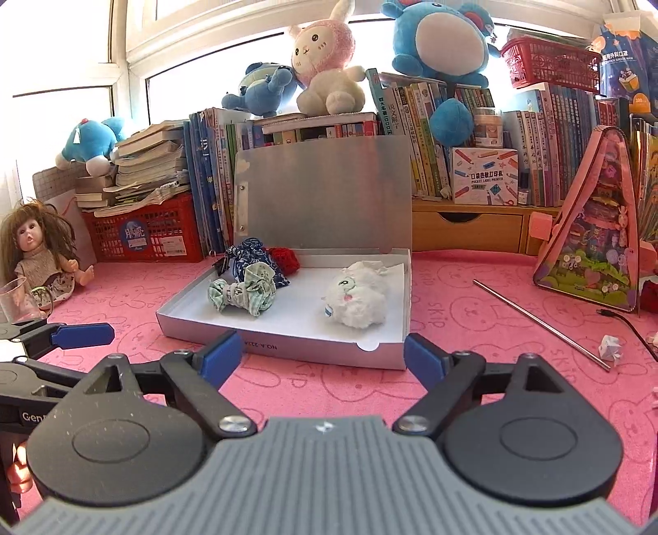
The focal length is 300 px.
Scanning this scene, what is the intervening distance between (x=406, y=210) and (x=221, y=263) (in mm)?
309

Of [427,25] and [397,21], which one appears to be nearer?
[427,25]

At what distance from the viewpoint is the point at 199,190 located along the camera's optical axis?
21.65 inches

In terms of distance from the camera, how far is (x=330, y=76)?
51.1 centimetres

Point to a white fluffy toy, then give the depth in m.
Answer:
(356,301), 0.333 m

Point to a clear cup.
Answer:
(19,301)

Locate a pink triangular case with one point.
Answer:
(596, 231)

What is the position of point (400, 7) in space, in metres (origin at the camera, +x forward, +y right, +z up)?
(0.419, 0.142, 0.483)

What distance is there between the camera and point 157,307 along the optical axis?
1.390 ft

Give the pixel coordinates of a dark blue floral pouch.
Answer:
(255, 257)

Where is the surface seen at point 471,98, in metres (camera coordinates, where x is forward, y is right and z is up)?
(0.446, 0.260, 0.291)

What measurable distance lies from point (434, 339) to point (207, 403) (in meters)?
0.296

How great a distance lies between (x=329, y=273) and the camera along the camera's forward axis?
47.9 centimetres

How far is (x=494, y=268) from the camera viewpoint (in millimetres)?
447

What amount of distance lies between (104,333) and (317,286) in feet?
0.986

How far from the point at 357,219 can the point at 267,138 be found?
23.5 cm

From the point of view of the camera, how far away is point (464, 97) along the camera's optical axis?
44.6 centimetres

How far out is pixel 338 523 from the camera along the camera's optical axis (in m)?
0.032

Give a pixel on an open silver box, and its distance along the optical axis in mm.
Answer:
(263, 342), 299 mm

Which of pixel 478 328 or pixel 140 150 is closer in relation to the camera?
pixel 478 328

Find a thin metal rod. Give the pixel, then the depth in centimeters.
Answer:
[543,324], 29.4 centimeters

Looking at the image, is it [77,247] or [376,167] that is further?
[77,247]

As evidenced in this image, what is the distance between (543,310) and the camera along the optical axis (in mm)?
324
